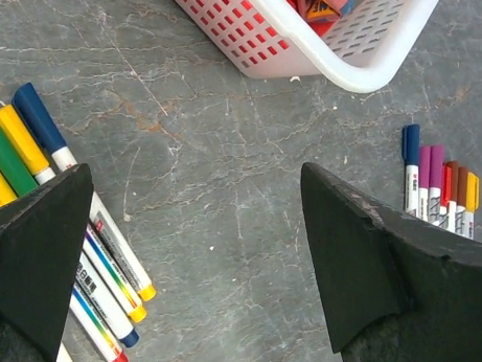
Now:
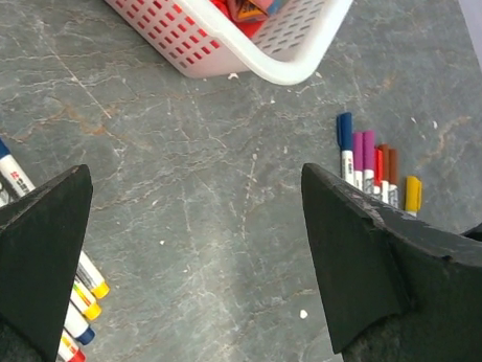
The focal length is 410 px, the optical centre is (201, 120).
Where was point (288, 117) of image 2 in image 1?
[350, 125]
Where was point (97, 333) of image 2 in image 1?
[141, 336]
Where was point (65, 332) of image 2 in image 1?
[109, 332]
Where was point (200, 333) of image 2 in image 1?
[245, 346]
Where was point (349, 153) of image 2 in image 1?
[415, 168]
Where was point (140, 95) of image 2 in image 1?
[198, 93]
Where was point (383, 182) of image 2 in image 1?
[450, 202]
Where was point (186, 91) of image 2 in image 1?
[246, 92]
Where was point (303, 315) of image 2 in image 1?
hidden
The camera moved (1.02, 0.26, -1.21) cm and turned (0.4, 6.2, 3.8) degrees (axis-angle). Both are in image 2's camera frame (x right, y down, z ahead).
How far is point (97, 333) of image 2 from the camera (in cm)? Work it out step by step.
Same point in image 1: (141, 336)
Lens distortion: small
With the camera's turn undone = (141, 336) rotated by (-0.4, -6.2, -3.8) degrees = (110, 349)
Shift in y = 349 − 333 = 16 px
Pixels from centre = 349 − 120 = 229 px
Depth = (focal length × move down − pixels from centre × move ahead) / shift = (410 × 0.26 − 229 × (-1.21)) / 16 = (106.6 − (-277.09)) / 16 = 383.69 / 16 = 24.0 cm
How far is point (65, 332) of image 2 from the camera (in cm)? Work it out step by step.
Same point in image 1: (109, 332)
Lens distortion: small
With the camera's turn undone = (109, 332) rotated by (-0.4, -6.2, -3.8) degrees = (76, 349)
Shift in y = 349 − 332 = 17 px
Pixels from centre = 349 − 120 = 229 px
Depth = (focal length × move down − pixels from centre × move ahead) / shift = (410 × 0.26 − 229 × (-1.21)) / 17 = (106.6 − (-277.09)) / 17 = 383.69 / 17 = 22.6 cm
